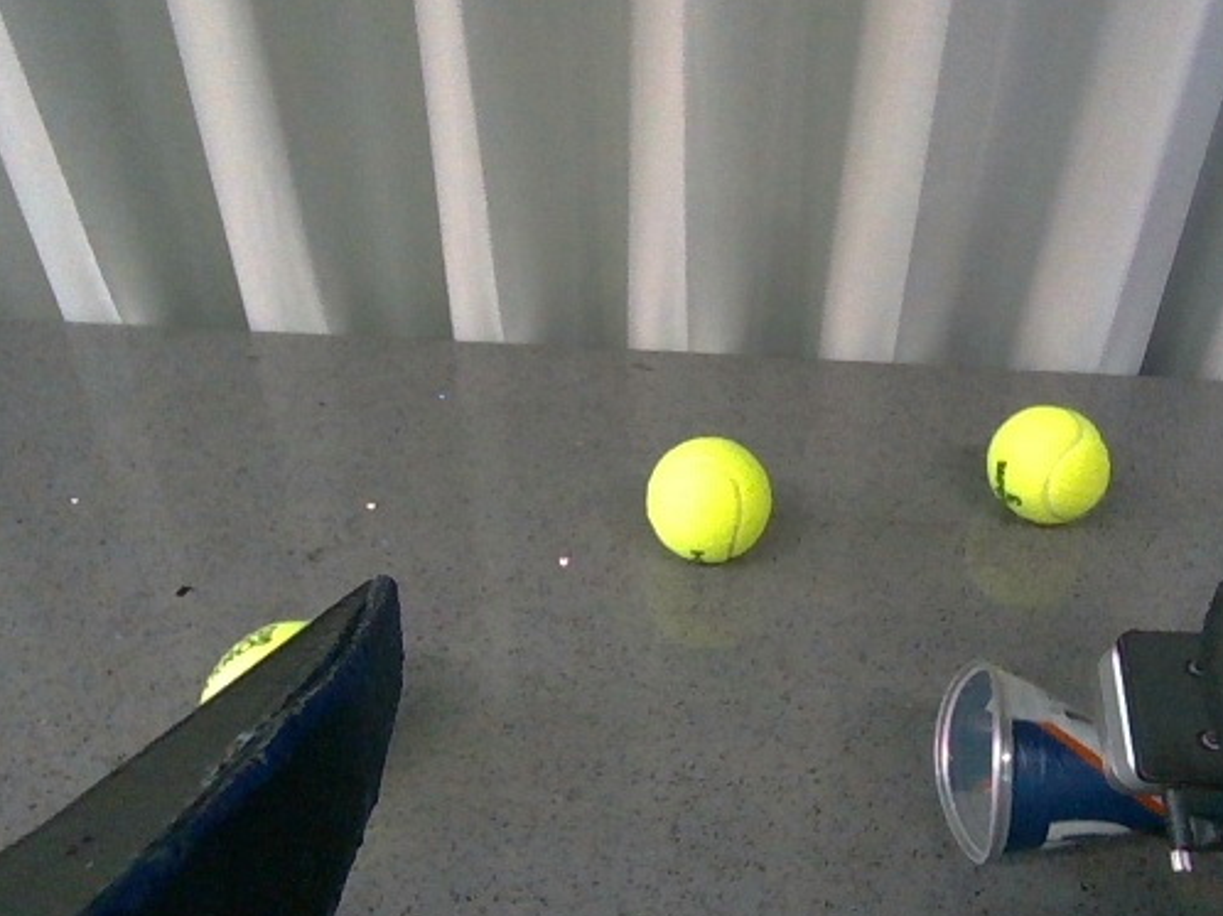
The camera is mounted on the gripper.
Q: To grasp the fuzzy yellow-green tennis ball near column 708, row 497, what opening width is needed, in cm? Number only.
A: 6.5
